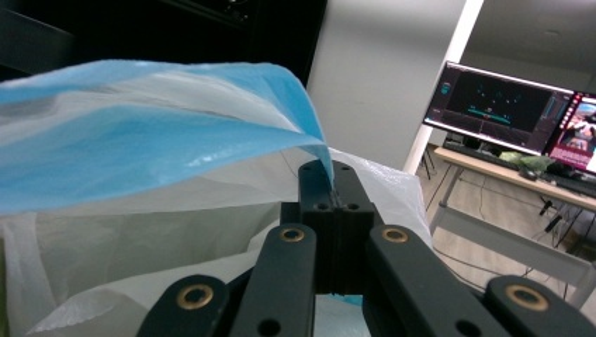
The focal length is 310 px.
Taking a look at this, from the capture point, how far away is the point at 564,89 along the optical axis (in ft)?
4.79

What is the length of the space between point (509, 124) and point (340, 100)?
905 mm

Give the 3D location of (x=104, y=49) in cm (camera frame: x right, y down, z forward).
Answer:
(-69.1, -42.5, 108.9)

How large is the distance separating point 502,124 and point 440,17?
63.5 centimetres

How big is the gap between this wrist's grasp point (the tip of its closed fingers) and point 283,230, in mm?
37

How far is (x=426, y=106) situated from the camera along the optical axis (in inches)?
65.00

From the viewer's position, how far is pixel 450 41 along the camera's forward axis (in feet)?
5.02

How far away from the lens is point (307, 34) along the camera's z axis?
4.926 feet

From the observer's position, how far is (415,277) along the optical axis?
0.06 metres

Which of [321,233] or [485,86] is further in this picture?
[485,86]

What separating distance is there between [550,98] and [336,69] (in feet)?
3.59

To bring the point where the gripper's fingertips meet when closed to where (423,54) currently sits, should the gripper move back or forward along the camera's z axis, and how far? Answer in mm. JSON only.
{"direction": "forward", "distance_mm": 1489}

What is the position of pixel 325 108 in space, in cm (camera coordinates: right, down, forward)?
(17.8, -37.4, 193.4)

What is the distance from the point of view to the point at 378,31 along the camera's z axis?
1684mm

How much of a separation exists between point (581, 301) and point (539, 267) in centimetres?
20.7

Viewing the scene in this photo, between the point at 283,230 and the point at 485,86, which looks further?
the point at 485,86

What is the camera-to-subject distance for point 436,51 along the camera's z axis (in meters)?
1.57

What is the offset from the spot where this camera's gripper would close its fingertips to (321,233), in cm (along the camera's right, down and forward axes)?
(-0.2, 1.2, -2.5)

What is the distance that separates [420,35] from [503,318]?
1796 millimetres

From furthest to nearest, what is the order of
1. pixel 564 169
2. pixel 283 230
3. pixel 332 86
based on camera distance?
pixel 332 86
pixel 564 169
pixel 283 230

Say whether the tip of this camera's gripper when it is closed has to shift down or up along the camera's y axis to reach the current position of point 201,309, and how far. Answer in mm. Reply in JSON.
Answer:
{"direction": "down", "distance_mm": 19}

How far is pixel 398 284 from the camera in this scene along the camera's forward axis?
0.06m

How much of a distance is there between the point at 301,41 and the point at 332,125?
1.932 ft

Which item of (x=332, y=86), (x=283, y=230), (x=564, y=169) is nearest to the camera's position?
(x=283, y=230)

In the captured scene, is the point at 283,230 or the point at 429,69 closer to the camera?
the point at 283,230

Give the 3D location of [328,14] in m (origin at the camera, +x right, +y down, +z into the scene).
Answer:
(0.184, -0.910, 1.806)

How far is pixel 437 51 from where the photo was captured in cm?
156.6
